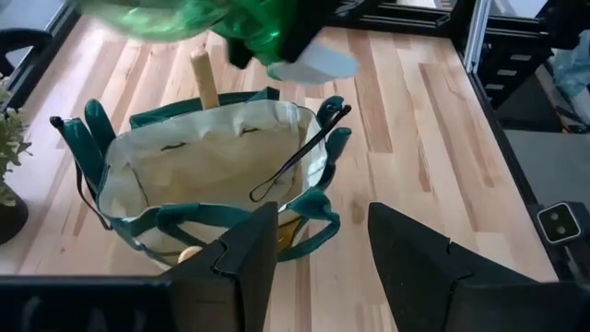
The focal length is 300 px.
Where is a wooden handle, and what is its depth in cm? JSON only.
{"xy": [199, 55], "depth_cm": 25.0}
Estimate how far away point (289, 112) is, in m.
0.29
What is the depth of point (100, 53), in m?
0.49
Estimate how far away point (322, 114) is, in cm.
26.4
